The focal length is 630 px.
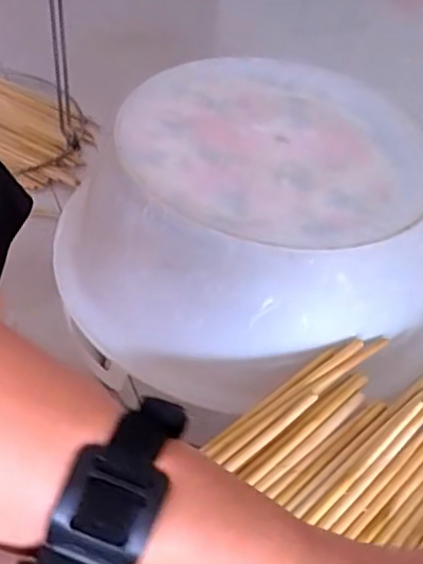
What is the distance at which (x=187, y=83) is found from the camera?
755 millimetres

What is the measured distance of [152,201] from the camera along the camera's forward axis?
568 mm

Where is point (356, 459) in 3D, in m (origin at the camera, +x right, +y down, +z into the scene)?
(0.114, 0.139, 0.488)

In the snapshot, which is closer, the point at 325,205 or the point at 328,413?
the point at 328,413

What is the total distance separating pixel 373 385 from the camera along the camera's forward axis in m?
0.625

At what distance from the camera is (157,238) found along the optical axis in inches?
22.72

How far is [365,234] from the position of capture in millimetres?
571

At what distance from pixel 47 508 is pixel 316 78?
687 mm

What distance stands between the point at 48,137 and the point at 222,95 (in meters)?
0.543

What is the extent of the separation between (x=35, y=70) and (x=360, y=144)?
2.817ft

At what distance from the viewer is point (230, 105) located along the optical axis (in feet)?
2.363

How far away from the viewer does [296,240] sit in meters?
0.556

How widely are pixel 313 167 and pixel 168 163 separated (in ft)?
0.483

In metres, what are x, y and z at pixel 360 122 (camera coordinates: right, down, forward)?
(0.171, -0.184, 0.732)

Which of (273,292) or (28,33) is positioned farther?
(28,33)

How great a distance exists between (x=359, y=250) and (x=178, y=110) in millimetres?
269

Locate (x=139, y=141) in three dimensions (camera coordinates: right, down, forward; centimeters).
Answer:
(-7.2, -14.0, 63.8)

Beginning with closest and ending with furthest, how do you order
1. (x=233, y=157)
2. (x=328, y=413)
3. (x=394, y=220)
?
(x=328, y=413) < (x=394, y=220) < (x=233, y=157)

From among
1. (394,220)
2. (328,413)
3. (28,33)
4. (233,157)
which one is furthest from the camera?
(28,33)

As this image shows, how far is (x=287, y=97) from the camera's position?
74.0 centimetres

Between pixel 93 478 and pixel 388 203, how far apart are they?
466 mm

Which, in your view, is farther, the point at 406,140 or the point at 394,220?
the point at 406,140

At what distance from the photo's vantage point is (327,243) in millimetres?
559
